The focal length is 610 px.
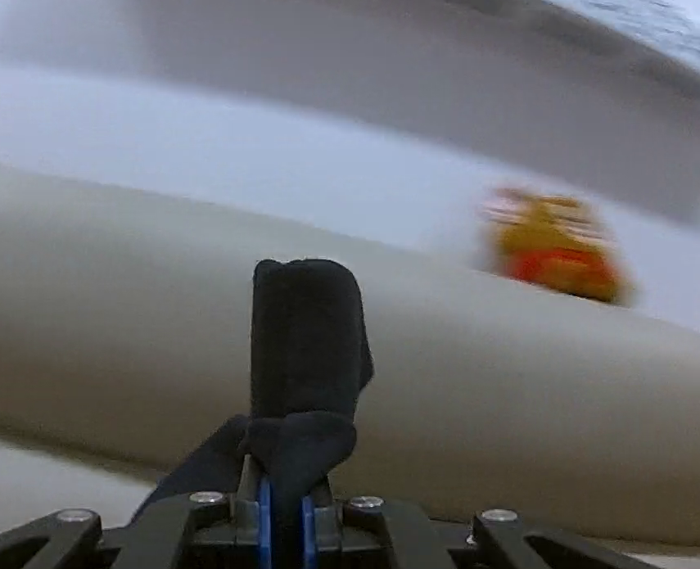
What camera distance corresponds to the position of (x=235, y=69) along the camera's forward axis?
0.700 meters

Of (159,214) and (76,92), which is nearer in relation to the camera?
(159,214)

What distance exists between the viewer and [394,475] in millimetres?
464

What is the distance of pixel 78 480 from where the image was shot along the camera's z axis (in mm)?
417

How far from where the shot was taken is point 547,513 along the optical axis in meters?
0.496

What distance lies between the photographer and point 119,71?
66.7cm

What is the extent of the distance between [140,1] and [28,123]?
215 millimetres

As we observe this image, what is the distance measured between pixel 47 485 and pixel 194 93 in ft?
1.564

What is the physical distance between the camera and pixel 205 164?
672 millimetres

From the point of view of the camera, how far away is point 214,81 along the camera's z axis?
0.692 meters

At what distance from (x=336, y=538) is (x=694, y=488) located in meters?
0.579

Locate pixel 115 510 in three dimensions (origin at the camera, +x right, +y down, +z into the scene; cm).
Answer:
(-17.3, 17.0, 40.8)

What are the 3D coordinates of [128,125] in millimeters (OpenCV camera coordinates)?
(-254, -189, 659)

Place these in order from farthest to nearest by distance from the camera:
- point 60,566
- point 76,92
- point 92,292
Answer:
point 76,92 > point 92,292 > point 60,566

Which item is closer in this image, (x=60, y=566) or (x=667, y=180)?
(x=60, y=566)

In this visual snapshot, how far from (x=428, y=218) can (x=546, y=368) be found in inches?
11.26

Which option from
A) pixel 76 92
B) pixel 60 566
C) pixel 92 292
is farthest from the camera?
pixel 76 92

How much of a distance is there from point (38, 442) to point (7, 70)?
48.1 centimetres

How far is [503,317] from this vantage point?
491 mm

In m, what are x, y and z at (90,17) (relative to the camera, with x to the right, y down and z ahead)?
(-0.320, -0.346, 0.669)

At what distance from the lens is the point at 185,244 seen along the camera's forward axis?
440mm

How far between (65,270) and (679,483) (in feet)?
1.935

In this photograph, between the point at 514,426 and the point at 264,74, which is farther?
the point at 264,74
